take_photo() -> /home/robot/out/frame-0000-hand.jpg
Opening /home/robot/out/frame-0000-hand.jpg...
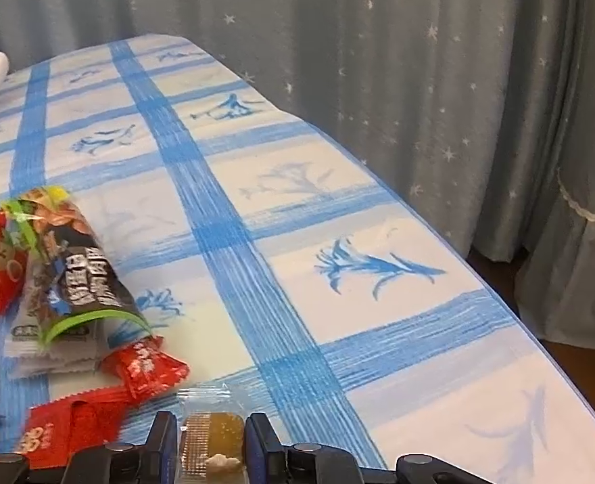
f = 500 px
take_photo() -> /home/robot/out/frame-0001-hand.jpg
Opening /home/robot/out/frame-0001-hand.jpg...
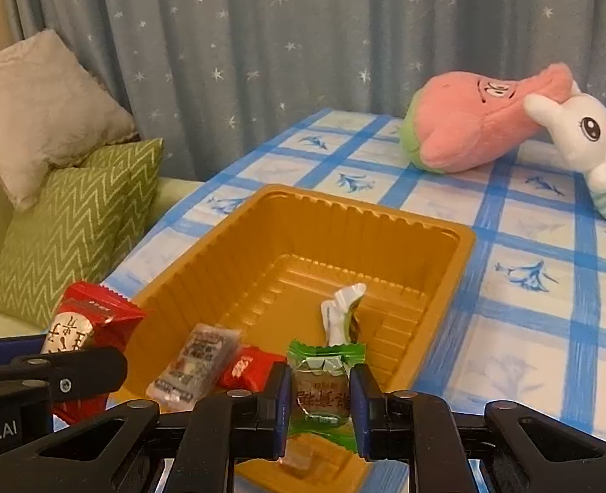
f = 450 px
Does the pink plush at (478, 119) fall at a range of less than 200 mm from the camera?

No

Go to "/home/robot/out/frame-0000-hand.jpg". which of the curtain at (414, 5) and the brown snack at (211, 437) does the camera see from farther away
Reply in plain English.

That would be the curtain.

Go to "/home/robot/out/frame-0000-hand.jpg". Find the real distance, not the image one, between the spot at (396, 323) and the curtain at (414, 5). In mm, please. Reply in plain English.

901 mm or so.

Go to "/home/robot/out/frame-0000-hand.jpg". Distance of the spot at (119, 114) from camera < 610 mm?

Yes

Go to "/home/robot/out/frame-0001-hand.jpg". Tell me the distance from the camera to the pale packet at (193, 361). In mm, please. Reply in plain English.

Looks like 329 mm.

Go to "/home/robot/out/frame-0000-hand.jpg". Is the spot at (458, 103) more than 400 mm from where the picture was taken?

Yes

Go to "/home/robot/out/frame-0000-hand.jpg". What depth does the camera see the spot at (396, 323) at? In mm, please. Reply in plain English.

Close to 228 mm.

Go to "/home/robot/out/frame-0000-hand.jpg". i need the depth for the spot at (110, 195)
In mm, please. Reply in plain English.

323 mm from the camera.

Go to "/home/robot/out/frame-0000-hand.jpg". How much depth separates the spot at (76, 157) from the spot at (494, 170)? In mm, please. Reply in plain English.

By about 909 mm.

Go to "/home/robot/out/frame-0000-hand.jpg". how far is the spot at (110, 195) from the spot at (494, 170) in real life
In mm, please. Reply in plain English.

It's about 1169 mm.

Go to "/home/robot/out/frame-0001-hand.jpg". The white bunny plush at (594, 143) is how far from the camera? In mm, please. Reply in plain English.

About 429 mm from the camera.

